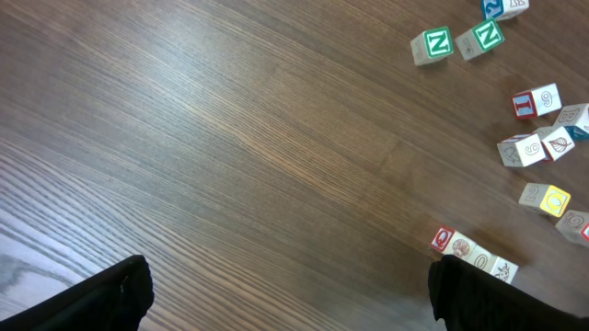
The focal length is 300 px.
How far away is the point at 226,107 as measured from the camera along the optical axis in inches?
13.14

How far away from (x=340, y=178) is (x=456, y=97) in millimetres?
172

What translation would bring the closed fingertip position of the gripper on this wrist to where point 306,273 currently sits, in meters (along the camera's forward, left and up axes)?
(0.252, -0.014, -0.091)

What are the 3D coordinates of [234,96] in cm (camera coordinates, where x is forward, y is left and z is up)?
(33.4, 6.8, 7.8)

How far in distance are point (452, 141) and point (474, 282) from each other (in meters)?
0.320

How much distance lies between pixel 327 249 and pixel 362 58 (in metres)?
0.226

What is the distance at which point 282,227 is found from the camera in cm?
34.3

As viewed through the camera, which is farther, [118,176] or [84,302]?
[118,176]

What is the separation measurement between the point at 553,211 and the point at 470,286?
0.360 metres

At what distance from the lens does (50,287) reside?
325 millimetres

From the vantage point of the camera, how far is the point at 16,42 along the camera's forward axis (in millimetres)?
314

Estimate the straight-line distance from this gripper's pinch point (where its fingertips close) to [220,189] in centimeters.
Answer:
25.4

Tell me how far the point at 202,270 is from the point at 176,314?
59 mm

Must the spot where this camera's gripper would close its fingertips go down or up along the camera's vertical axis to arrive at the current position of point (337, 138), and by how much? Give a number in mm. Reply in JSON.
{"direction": "up", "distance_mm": 66}

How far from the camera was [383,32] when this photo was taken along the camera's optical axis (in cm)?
34.6

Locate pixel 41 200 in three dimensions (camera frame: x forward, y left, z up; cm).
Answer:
(32.0, 27.4, -3.8)

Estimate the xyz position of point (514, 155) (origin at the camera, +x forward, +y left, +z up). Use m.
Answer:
(0.341, -0.254, 0.012)

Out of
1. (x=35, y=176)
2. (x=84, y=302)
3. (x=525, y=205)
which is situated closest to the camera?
(x=84, y=302)

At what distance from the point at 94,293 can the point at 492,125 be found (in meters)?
0.418

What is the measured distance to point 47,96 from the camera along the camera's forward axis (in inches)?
12.50

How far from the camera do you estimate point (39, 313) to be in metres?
0.059

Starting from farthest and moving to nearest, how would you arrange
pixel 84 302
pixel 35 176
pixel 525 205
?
pixel 525 205 > pixel 35 176 > pixel 84 302

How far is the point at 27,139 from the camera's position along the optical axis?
31.7 centimetres

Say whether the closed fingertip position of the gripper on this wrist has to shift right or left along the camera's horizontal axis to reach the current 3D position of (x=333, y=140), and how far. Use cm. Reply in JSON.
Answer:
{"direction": "right", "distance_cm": 4.6}

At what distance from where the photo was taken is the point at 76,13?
318 mm

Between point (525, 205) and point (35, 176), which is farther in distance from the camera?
point (525, 205)
